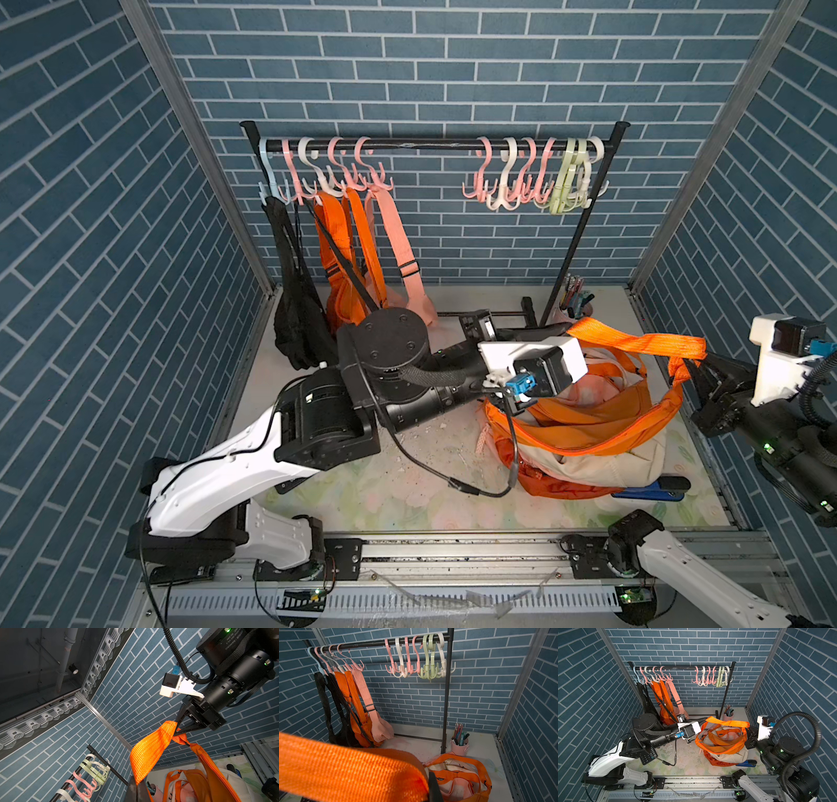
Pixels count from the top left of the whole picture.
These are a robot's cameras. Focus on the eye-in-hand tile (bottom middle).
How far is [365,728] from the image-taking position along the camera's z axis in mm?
585

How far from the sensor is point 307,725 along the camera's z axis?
2.404ft

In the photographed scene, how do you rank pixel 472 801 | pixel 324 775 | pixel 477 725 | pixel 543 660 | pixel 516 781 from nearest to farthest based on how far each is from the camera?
pixel 324 775
pixel 472 801
pixel 543 660
pixel 516 781
pixel 477 725

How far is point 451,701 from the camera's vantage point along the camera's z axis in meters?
0.74

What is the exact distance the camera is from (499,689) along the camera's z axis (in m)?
0.59

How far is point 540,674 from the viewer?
1.450 ft

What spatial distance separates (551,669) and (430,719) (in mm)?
680

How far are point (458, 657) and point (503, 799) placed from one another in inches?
26.94

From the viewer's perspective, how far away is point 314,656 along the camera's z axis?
0.51m

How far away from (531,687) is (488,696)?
0.604 ft

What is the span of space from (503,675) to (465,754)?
460 millimetres

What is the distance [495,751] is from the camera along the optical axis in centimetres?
64.2

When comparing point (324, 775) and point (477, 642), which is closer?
point (324, 775)

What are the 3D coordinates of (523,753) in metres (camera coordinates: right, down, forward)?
(0.525, 0.180, 0.500)

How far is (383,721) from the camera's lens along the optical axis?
0.58 m

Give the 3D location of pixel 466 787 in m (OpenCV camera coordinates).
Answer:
(0.212, 0.298, 0.455)

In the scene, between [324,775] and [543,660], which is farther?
[543,660]

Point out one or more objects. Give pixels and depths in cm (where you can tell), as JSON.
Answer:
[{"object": "hooks", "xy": [426, 654], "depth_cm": 37.5}, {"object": "rail", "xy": [373, 642]}]
